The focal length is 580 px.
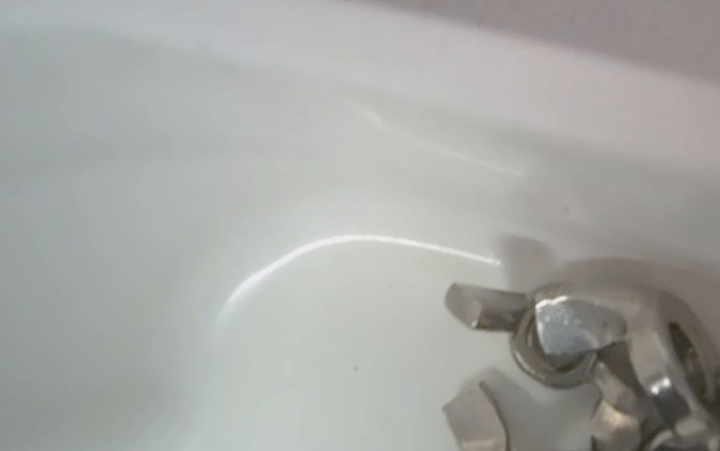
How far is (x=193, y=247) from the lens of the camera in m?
0.107

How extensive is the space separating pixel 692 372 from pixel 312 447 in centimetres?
6.6

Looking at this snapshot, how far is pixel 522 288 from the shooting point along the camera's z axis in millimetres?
95

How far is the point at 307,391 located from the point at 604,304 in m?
0.054

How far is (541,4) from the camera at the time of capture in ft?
0.329

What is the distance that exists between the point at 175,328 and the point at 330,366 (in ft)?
0.089

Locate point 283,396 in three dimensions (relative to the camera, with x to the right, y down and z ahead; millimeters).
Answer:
(-12, 28, 109)

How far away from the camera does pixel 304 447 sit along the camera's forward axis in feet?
0.355

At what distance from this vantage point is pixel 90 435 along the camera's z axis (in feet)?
0.359

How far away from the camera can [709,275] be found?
87mm

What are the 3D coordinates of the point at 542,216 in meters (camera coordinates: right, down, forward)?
(0.031, -0.001, 0.095)

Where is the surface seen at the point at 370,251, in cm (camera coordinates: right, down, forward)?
(0.3, 0.4, 10.3)

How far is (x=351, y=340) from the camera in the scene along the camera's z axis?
105 mm

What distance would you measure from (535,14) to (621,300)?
5.1 centimetres

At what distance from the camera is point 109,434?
111 millimetres

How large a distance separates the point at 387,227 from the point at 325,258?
1.2cm

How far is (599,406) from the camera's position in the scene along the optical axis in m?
0.086
